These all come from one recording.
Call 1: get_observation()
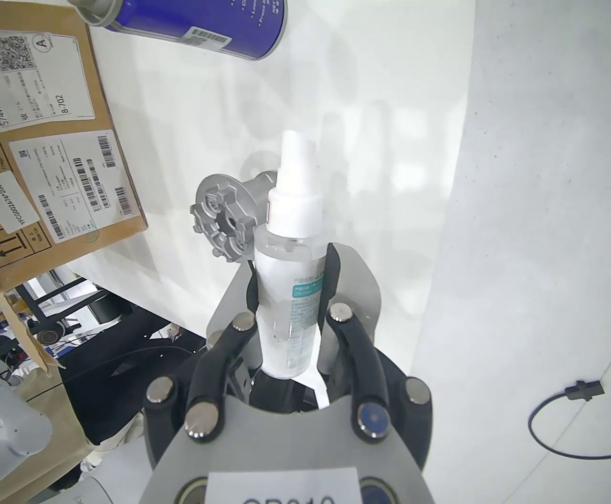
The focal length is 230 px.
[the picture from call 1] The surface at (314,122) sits 143 mm from the camera.
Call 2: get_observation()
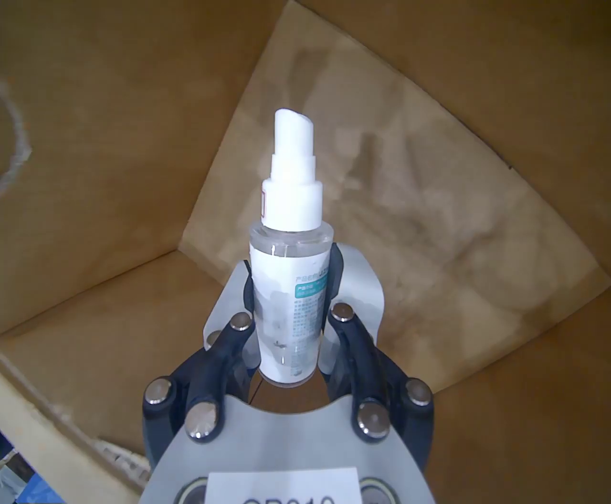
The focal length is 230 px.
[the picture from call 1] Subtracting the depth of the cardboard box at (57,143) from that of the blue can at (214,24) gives -111 mm.
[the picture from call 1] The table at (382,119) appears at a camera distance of 123 mm.
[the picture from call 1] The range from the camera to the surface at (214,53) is 152 mm.
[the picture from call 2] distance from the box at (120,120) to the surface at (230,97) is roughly 78 mm
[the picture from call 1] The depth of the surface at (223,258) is 257 mm.
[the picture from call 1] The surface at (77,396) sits 754 mm from the camera.
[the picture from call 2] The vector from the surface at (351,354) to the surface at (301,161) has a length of 70 mm.
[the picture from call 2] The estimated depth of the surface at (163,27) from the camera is 91 mm.
